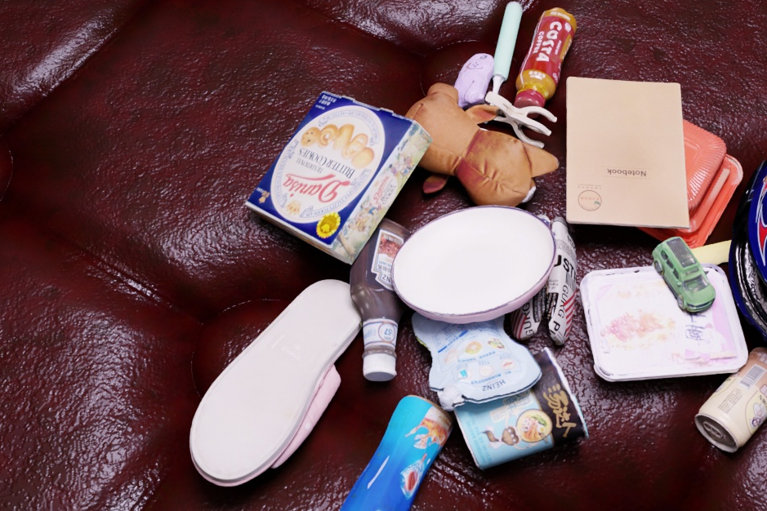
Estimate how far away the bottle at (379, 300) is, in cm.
87.6
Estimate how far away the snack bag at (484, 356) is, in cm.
81.5
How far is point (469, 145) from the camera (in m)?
0.893
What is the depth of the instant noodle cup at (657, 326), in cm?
87.0
